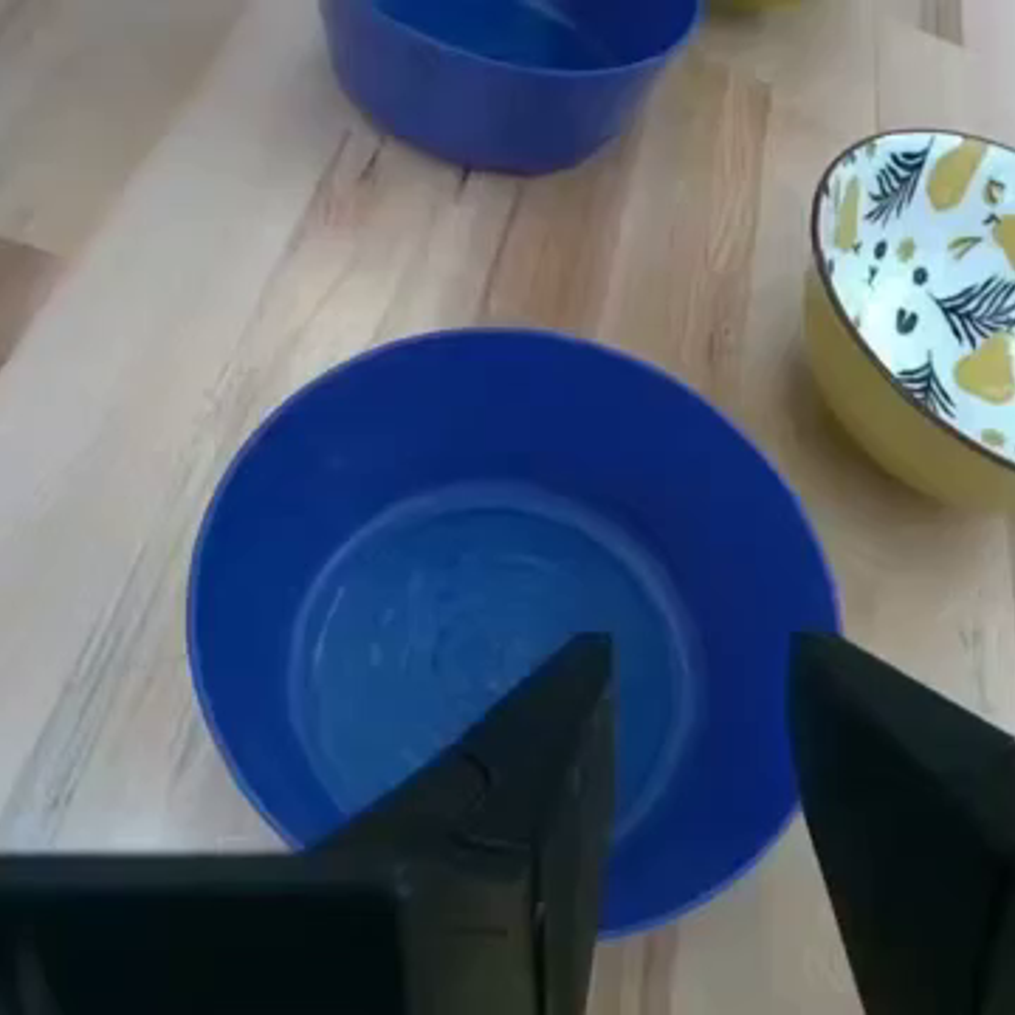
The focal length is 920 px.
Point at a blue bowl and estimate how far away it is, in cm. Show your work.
Pixel: (503, 83)
Edges: (345, 87), (647, 87)
Apparent size = 647 - 345 = 302 px
Real size ≈ 9.1 cm
Distance from the camera = focal length · real size / apparent size = 920 · 9.1 / 302 = 27.7 cm
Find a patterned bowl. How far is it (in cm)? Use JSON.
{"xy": [1010, 348], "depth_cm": 28.8}
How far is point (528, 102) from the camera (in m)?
0.263
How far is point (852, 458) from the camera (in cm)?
27.2
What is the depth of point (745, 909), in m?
0.199
